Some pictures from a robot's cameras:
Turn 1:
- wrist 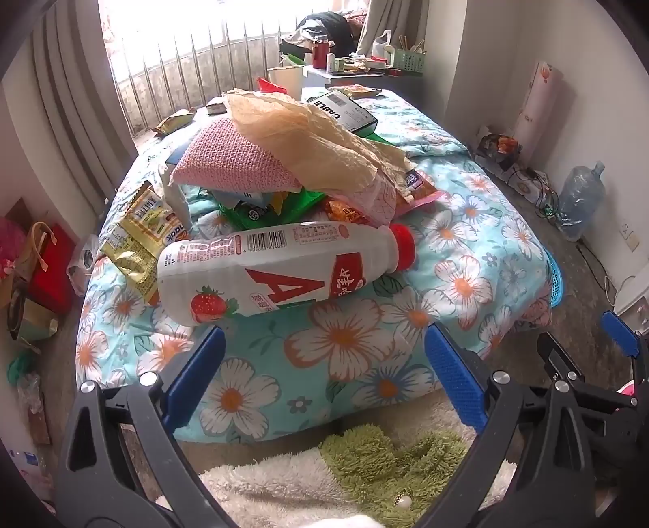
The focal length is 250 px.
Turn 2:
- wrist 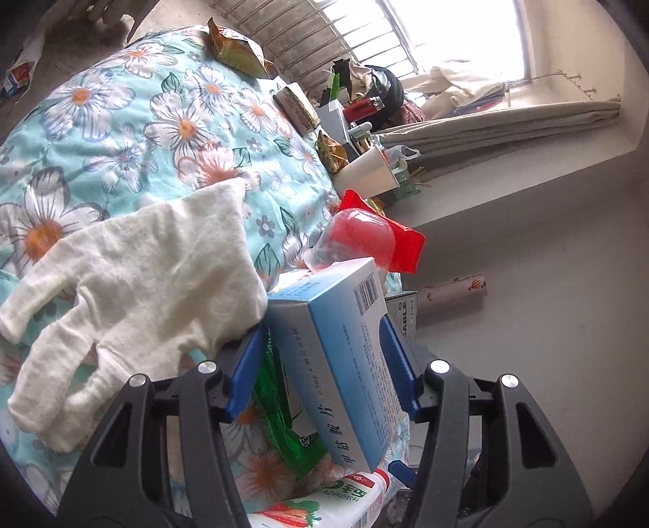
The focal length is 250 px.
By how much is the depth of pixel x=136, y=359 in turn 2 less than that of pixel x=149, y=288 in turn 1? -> 10.3cm
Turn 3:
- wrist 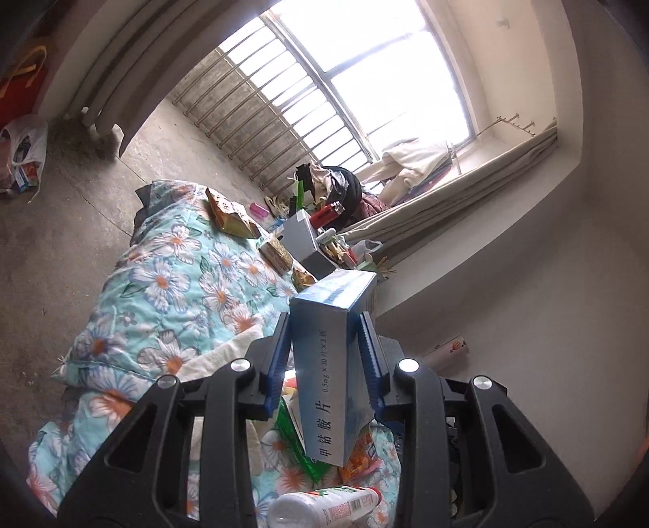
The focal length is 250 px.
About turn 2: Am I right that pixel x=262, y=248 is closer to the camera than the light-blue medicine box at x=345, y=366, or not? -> no
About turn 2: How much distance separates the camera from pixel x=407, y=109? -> roughly 142.0cm
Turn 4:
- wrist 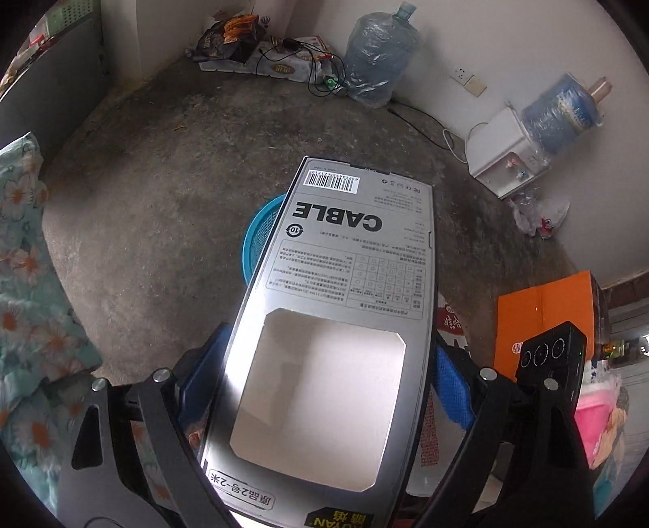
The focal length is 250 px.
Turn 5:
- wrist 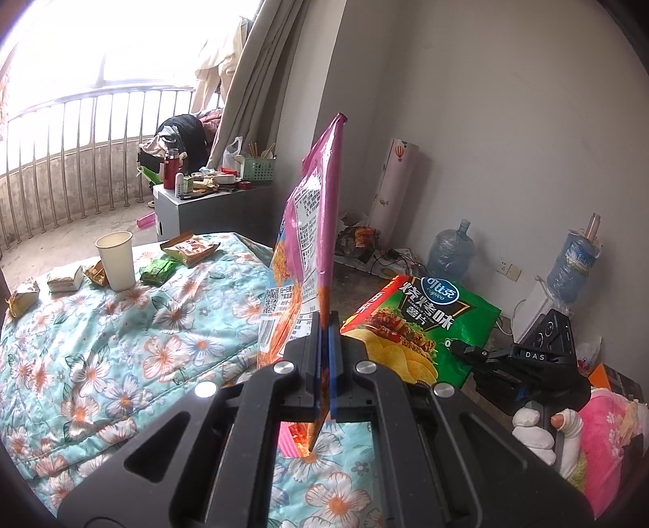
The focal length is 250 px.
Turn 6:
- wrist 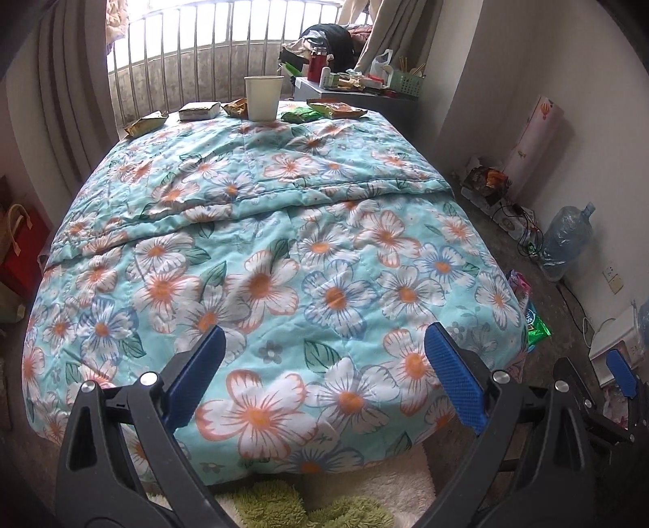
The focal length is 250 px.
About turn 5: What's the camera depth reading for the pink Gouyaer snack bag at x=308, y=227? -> roughly 14.1cm
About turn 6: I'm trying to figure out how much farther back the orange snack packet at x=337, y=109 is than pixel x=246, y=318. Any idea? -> roughly 25.8cm
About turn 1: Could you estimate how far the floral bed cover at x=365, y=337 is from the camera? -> roughly 17.9cm
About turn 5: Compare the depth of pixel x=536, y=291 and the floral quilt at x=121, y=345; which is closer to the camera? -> the floral quilt at x=121, y=345
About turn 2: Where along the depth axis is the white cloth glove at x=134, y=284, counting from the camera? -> roughly 9.3cm
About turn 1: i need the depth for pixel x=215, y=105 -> roughly 41.6cm
